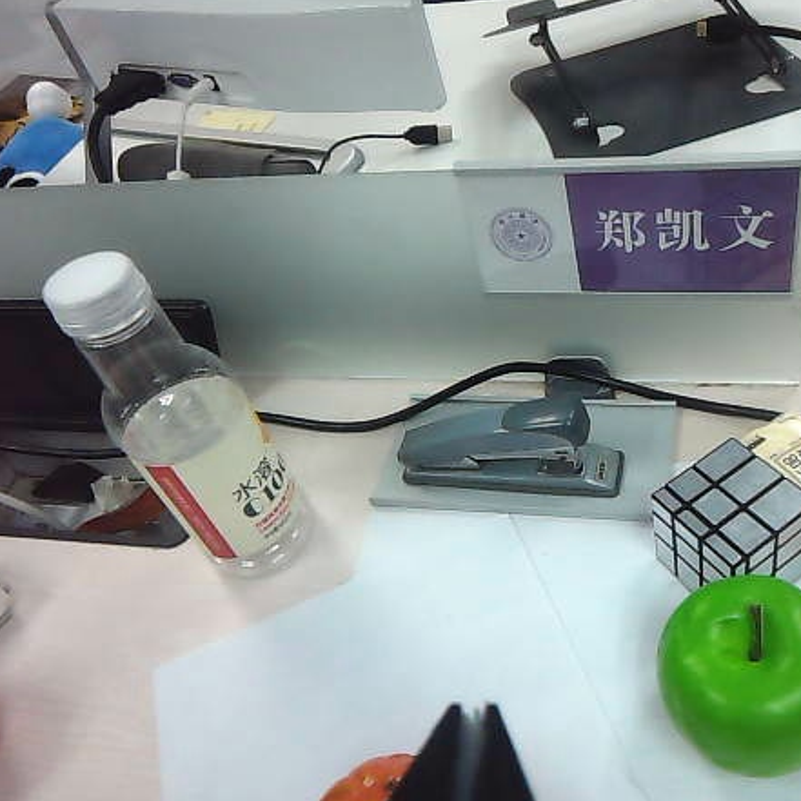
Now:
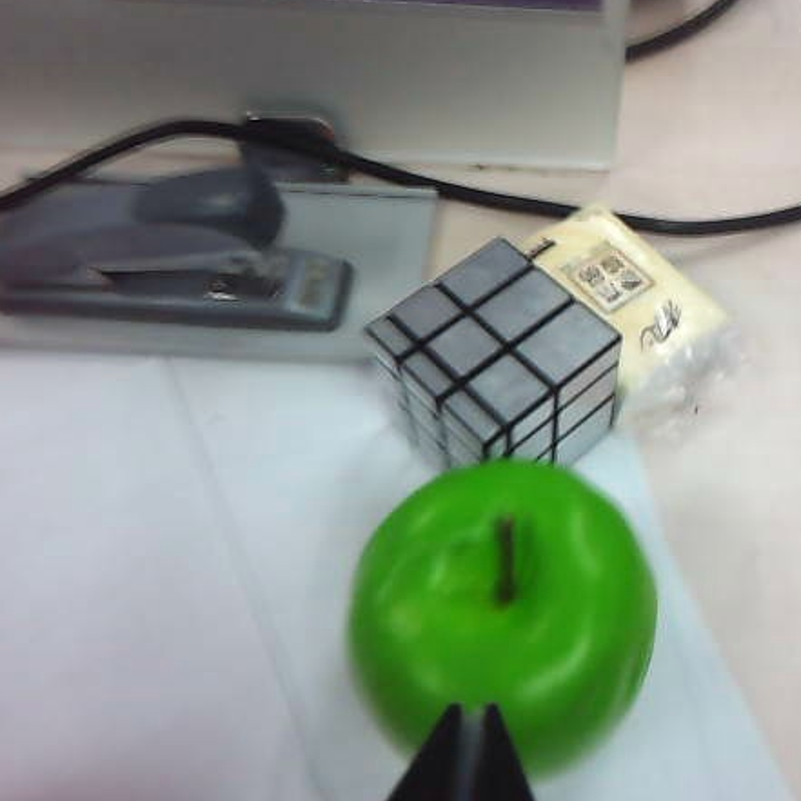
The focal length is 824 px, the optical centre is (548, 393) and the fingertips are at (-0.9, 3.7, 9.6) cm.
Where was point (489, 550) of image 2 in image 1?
[746, 623]
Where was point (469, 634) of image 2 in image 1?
[737, 672]
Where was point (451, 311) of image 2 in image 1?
[704, 484]
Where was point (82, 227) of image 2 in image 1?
[471, 433]
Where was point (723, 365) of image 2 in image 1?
out of view
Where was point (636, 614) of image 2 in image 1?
out of view
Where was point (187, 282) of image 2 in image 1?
[526, 465]
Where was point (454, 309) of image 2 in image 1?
[706, 483]
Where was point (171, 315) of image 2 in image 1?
[514, 486]
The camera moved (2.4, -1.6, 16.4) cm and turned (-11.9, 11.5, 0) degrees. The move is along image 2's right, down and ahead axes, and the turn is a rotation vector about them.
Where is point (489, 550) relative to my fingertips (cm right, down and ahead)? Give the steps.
Match in image 1: (746, 623)
Lens distortion: small
Without the rotation = (746, 623) rotated by (11.9, -11.5, 0) degrees = (573, 442)
Disparity in y = 442 - 550 = -108 px
Pixels from centre = 442 - 393 = 49 px
Depth = (focal length * move down - pixels from centre * move ahead) / disparity = (824 * (-1.6) - 49 * 16.4) / (-108) = (-1318.4 - 803.6) / (-108) = -2122 / (-108) = 19.6 cm
Right of the camera = (x - centre x) * depth / focal length = (489 - 548) * 19.6 / 824 = -1.4 cm
Down from the camera = (y - centre y) * depth / focal length = (550 - 393) * 19.6 / 824 = 3.7 cm
From the fingertips = (right, down, depth) - fingertips = (-1.4, 3.7, 19.6) - (-0.9, 3.7, 9.6) = (-0.5, 0.0, 10.0) cm
Between the fingers? no
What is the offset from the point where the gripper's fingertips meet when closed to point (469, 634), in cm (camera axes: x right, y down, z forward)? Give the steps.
Match in image 1: (737, 672)
Lens distortion: small
Without the rotation = (737, 672) rotated by (11.9, -11.5, 0) degrees = (563, 486)
Disparity in y = 486 - 634 = -148 px
Pixels from centre = 486 - 393 = 93 px
Depth = (focal length * move down - pixels from centre * move ahead) / disparity = (824 * (-1.6) - 93 * 16.4) / (-148) = (-1318.4 - 1525.2) / (-148) = -2843.6 / (-148) = 19.2 cm
Right of the camera = (x - centre x) * depth / focal length = (469 - 548) * 19.2 / 824 = -1.8 cm
Down from the camera = (y - centre y) * depth / focal length = (634 - 393) * 19.2 / 824 = 5.6 cm
From the fingertips = (right, down, depth) - fingertips = (-1.8, 5.6, 19.2) - (-0.9, 3.7, 9.6) = (-0.9, 1.9, 9.6) cm
Between the fingers? no
